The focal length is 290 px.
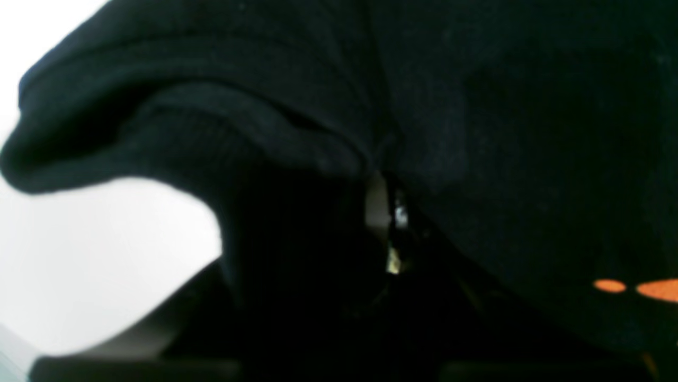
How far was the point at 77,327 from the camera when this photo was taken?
0.693 ft

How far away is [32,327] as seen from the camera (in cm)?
23.6

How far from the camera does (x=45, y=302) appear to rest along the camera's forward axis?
21.0cm
